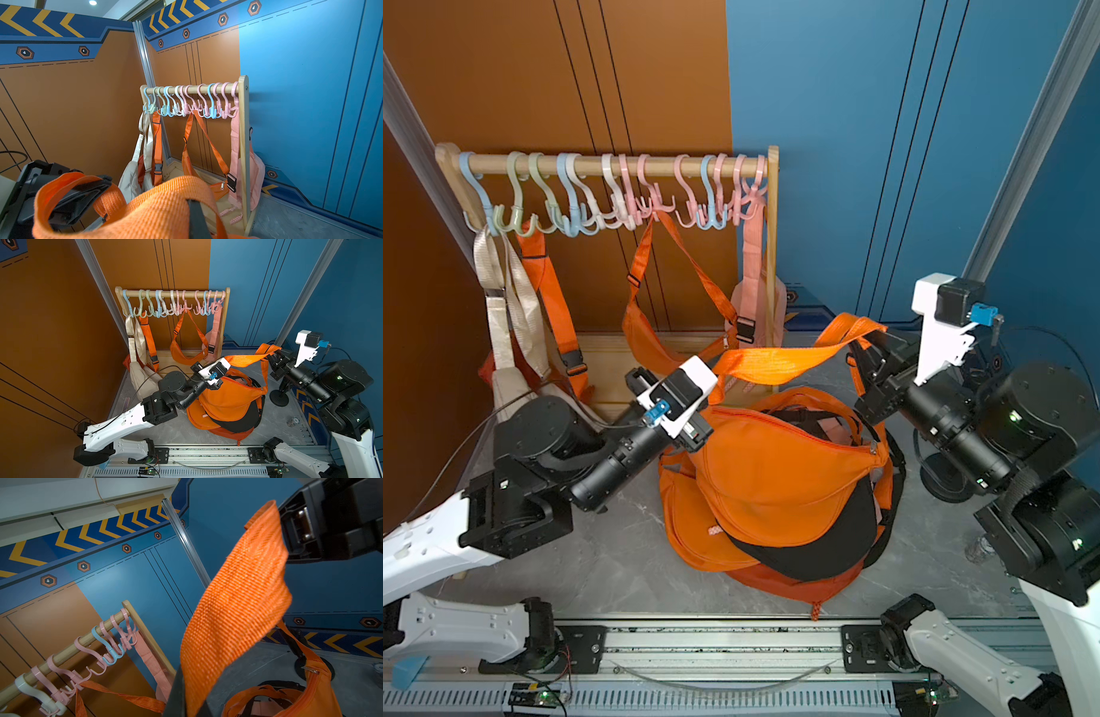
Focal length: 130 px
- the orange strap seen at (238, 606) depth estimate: 7 cm
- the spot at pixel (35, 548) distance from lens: 48 cm
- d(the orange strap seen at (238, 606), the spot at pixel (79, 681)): 47 cm
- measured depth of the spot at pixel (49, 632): 47 cm
